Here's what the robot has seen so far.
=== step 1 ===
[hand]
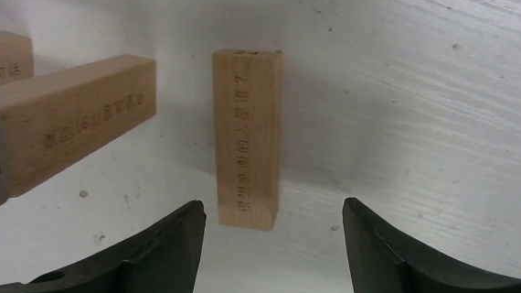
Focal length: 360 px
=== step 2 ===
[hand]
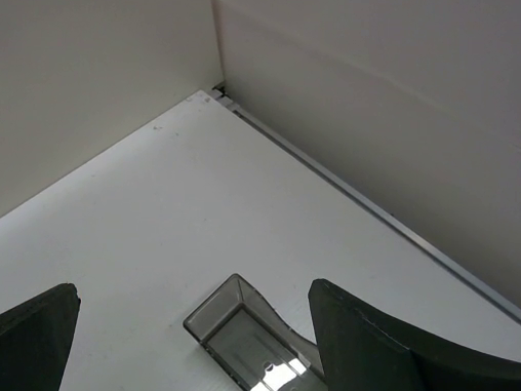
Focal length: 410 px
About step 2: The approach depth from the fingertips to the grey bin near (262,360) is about 9.9 cm.
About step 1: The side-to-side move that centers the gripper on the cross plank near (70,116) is 5.9 cm left.
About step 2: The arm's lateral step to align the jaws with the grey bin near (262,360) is 6.5 cm right.
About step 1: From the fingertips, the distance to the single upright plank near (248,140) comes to 2.9 cm.
